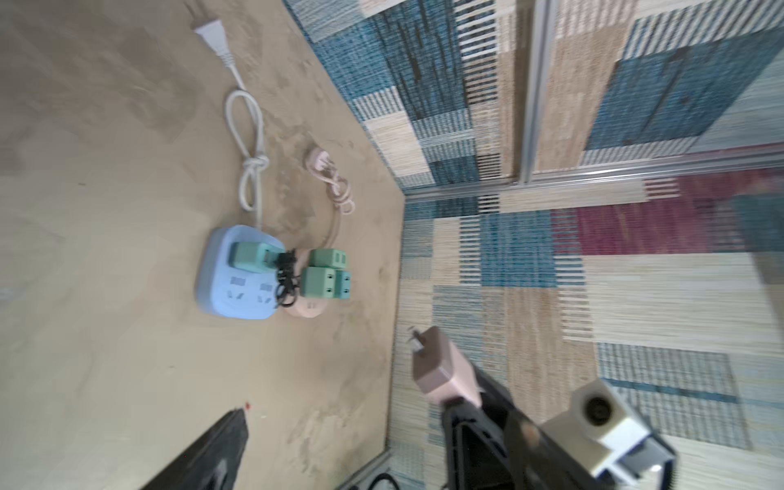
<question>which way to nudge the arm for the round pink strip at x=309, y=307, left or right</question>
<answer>left</answer>
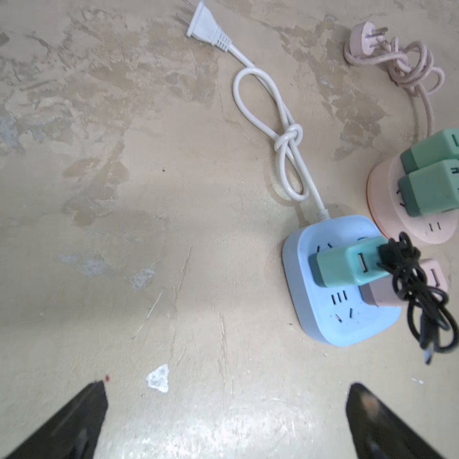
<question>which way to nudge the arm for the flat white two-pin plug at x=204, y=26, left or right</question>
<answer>left</answer>
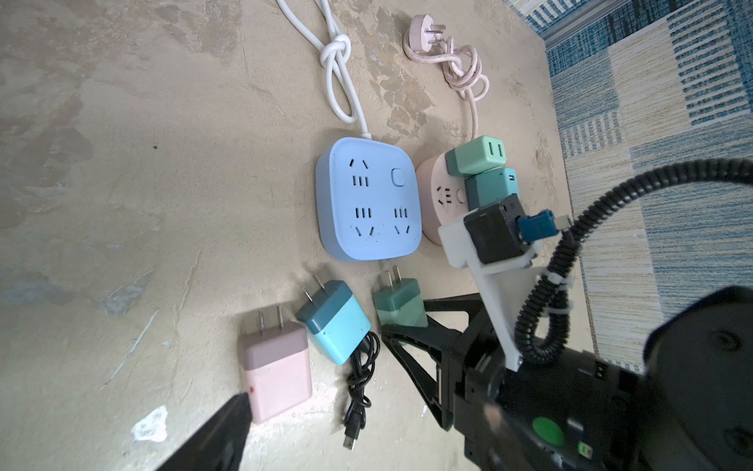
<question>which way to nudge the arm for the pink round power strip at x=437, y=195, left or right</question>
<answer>right</answer>
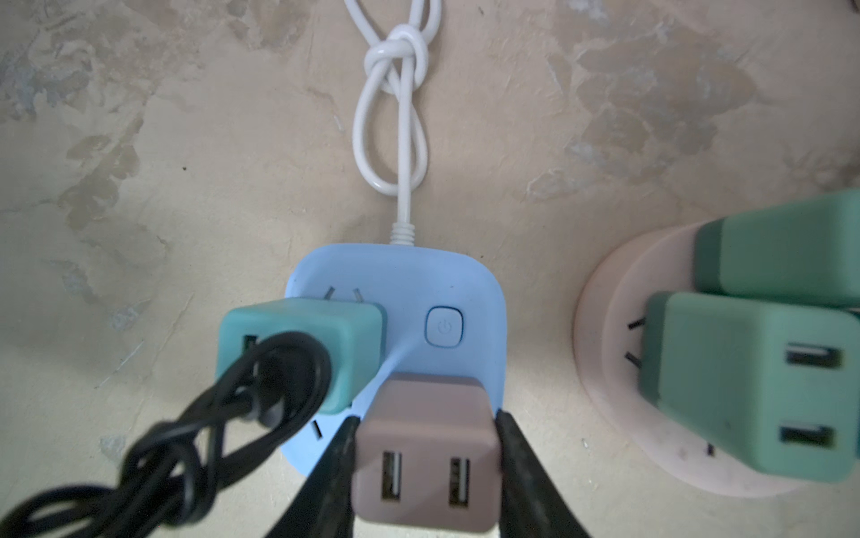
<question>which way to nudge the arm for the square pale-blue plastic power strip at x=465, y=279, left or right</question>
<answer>right</answer>
